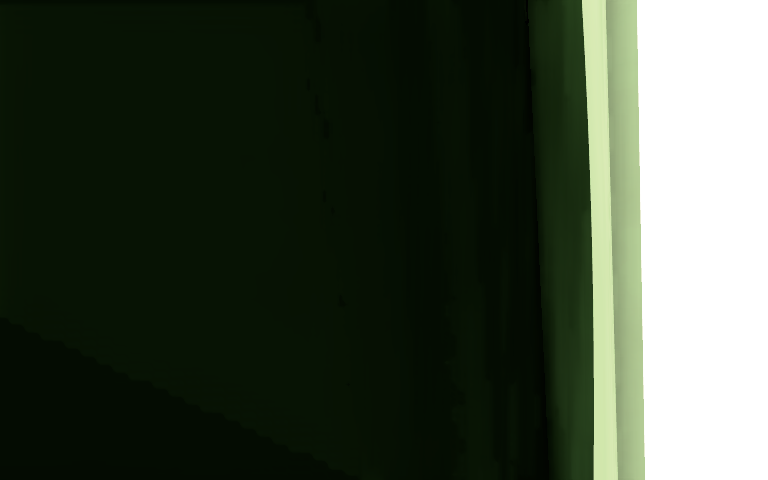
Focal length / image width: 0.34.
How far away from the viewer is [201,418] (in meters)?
0.132

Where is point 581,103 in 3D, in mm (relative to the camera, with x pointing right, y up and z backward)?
(457, 316, -654)

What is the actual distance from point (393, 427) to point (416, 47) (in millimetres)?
362

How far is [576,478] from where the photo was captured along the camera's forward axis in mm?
752

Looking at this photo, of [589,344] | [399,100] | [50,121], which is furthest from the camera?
[589,344]

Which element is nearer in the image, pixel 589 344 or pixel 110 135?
pixel 110 135

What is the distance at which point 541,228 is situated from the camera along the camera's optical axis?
2.411 feet

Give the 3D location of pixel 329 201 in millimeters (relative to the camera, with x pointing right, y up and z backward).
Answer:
(-38, 26, -195)

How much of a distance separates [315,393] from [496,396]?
0.389 meters

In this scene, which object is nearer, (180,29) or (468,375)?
(180,29)

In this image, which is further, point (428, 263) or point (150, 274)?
point (428, 263)

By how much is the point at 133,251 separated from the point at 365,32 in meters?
0.223

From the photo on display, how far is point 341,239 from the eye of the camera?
0.203m

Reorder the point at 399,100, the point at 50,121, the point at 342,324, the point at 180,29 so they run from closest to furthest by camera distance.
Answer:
the point at 50,121 < the point at 180,29 < the point at 342,324 < the point at 399,100

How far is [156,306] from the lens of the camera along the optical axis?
0.120m

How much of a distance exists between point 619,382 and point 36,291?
0.943 meters

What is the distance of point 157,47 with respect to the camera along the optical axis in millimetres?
122

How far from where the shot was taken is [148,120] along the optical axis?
0.391 feet

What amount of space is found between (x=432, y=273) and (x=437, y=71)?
0.229 m

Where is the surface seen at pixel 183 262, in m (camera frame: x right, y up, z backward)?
(-0.091, -0.010, -0.128)

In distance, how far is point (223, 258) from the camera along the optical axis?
0.141 metres

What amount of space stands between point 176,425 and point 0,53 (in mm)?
149

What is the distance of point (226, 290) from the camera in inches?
5.58
